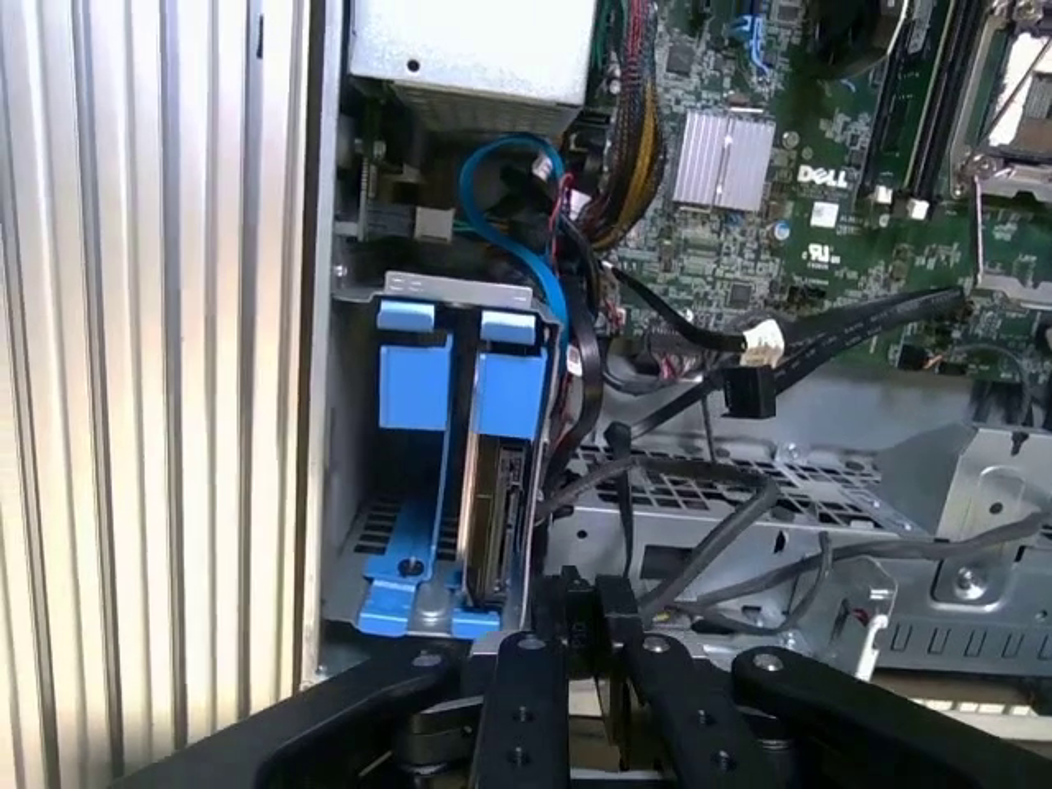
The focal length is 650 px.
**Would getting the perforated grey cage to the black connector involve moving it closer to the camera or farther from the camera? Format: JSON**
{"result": "closer"}

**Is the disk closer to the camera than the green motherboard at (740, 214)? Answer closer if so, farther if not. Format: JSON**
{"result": "closer"}

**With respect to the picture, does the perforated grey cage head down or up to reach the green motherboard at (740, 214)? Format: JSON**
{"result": "up"}

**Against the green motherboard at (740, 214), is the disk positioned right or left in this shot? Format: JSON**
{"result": "left"}

